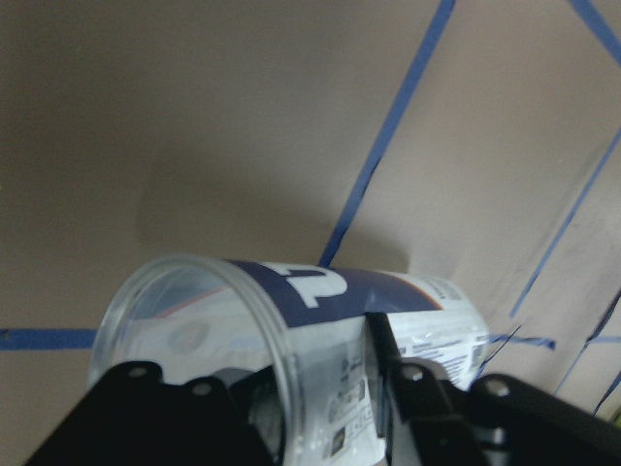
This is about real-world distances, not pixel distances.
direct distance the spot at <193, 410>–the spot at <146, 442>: 1.2 cm.
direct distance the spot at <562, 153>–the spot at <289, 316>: 26.6 cm.
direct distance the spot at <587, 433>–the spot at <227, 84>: 14.5 cm.
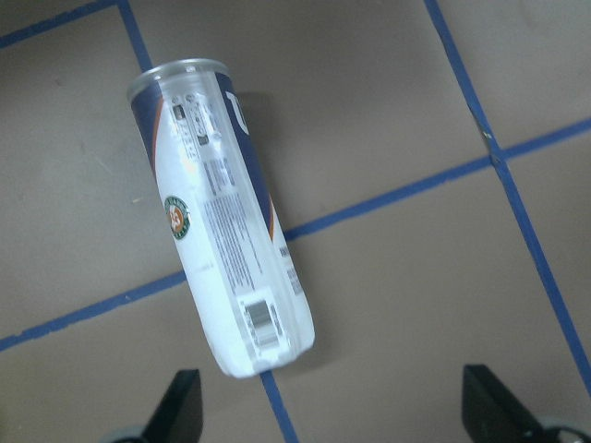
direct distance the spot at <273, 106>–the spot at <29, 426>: 32.1 cm.
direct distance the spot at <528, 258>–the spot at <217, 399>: 27.2 cm.
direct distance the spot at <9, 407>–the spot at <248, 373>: 21.3 cm.
